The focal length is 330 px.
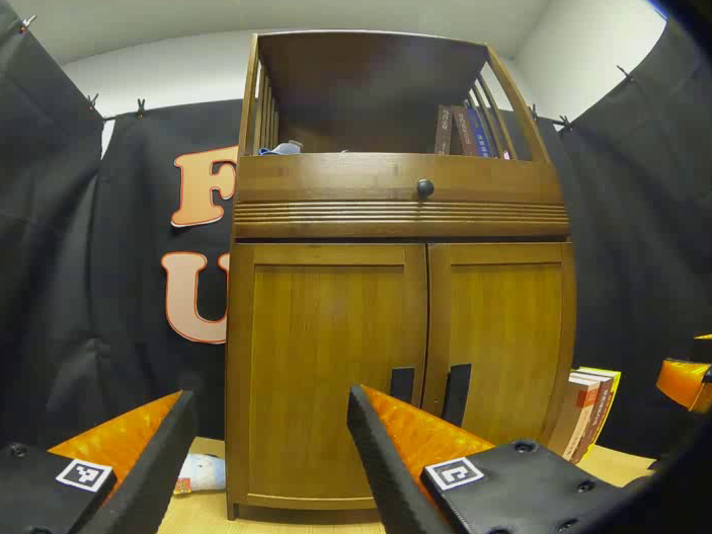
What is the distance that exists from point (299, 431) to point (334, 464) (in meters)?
0.092

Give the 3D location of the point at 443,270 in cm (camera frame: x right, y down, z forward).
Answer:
(13.0, 0.6, 47.0)

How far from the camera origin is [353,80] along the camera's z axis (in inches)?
30.53

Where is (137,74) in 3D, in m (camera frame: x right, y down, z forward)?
(-1.219, -1.327, 1.276)

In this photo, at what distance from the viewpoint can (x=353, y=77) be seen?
2.514ft

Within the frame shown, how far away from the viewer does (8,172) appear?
419 millimetres

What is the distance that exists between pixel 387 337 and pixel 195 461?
495 mm

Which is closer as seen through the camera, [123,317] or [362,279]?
[362,279]

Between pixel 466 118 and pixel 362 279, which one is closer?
pixel 362 279

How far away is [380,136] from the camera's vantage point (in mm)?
921

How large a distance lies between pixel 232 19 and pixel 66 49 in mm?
1356

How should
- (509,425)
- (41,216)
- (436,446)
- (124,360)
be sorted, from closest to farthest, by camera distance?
1. (436,446)
2. (509,425)
3. (41,216)
4. (124,360)

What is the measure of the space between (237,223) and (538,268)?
19.17 inches

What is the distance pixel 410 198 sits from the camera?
489 millimetres

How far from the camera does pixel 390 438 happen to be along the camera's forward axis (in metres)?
0.107

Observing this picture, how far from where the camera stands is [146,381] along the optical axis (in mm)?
847

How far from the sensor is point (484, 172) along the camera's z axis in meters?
0.508
